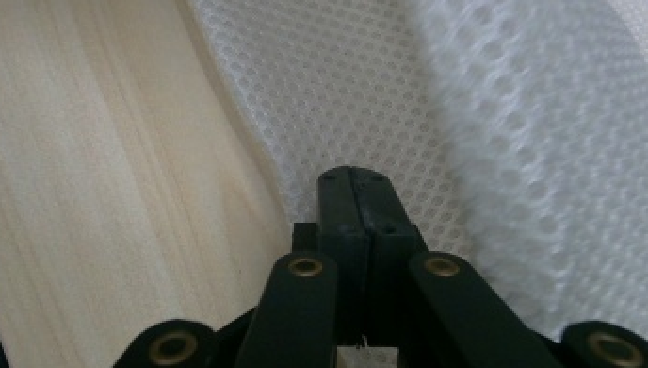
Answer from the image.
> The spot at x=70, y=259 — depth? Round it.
~4 inches
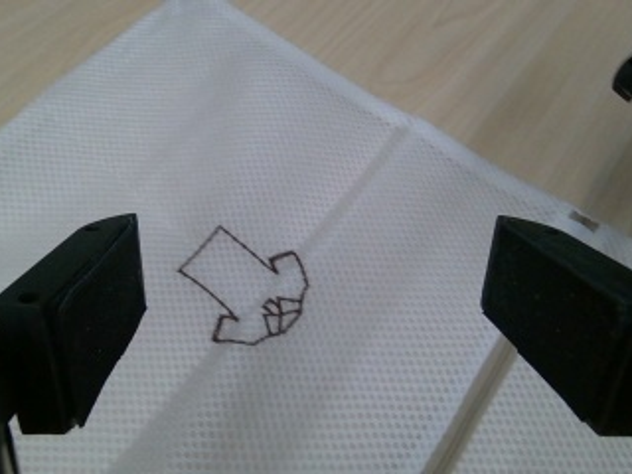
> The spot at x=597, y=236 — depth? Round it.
~10 inches
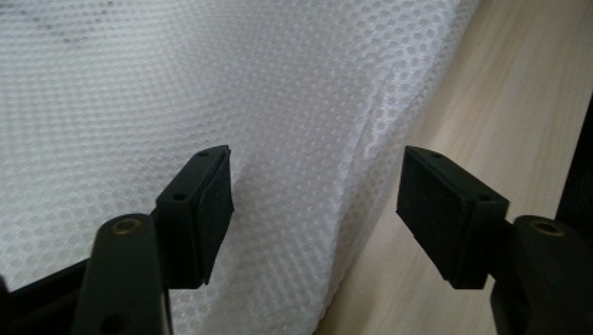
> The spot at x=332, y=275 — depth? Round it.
~5 inches
